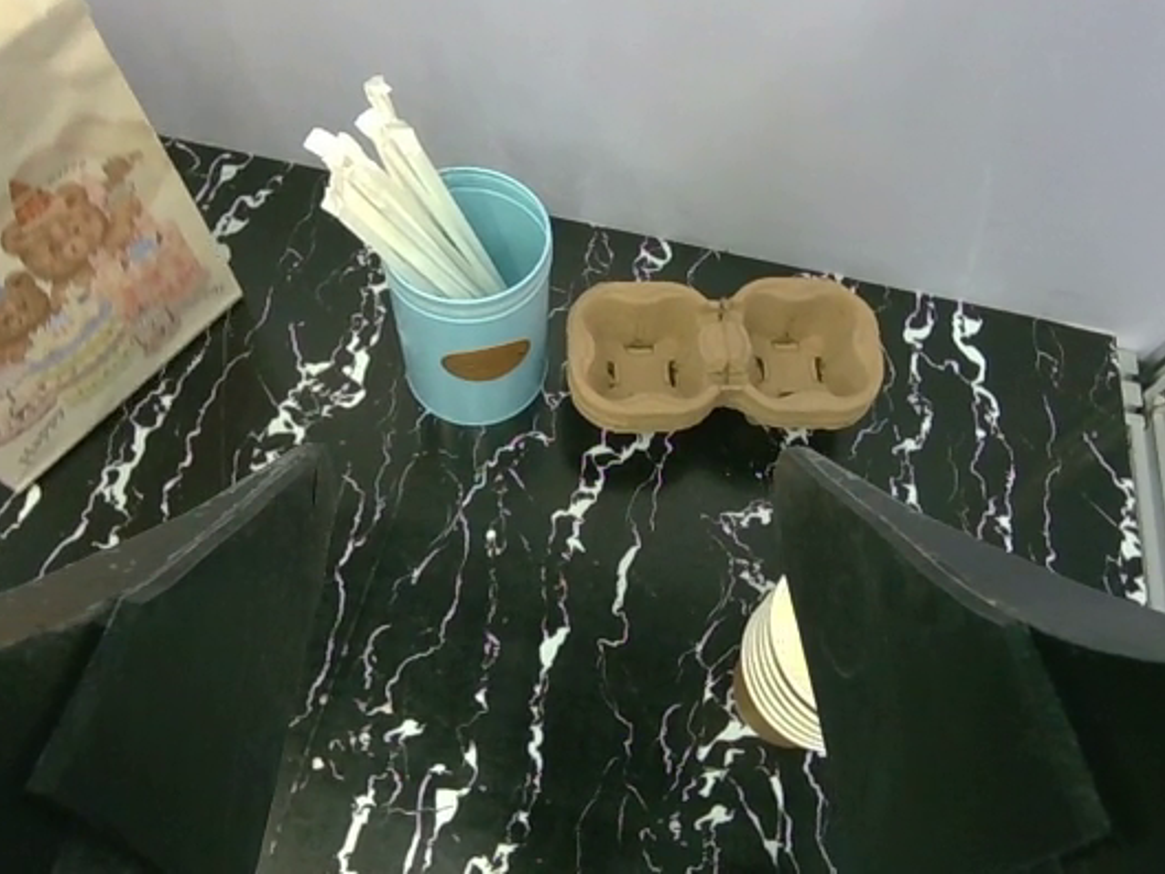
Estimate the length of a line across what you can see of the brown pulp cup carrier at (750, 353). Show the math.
Actual size ≈ 21.6 cm
Edge pixels: (568, 358), (881, 351)
Size in the image = √((881 − 568)² + (358 − 351)²) = 313 px
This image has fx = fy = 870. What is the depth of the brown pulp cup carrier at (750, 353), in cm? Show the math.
Depth = focal length × actual size / size in the image = 870 × 21.6 / 313 = 60.0 cm
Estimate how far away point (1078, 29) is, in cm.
48.8
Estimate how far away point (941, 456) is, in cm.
62.8
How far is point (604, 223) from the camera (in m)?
0.728
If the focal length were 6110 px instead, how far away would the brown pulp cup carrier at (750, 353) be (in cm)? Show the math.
Depth = focal length × actual size / size in the image = 6110 × 21.6 / 313 = 421.6 cm
